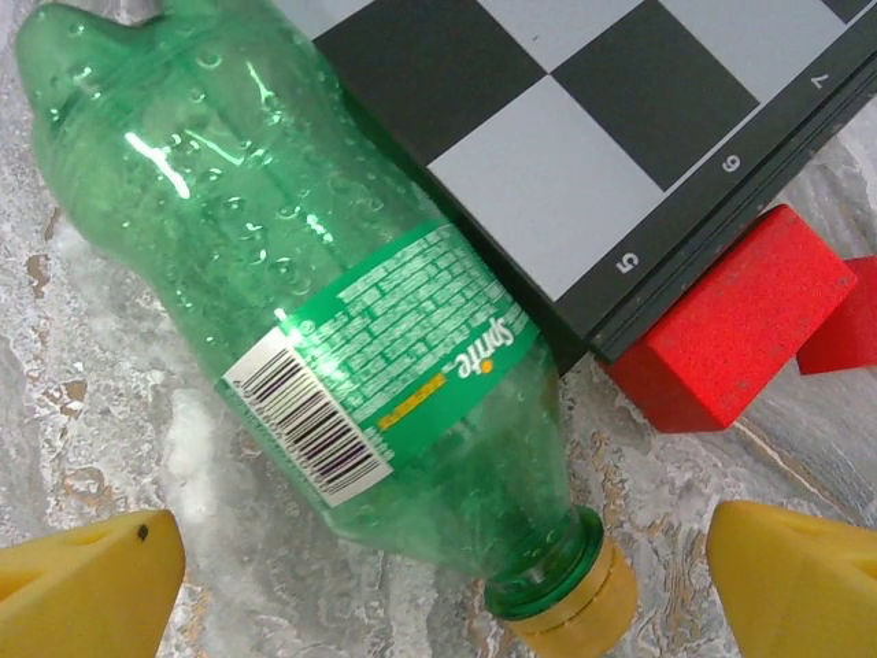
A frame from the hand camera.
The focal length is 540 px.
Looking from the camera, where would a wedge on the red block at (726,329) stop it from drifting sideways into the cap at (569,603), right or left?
left

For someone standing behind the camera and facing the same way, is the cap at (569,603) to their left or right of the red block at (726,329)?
left

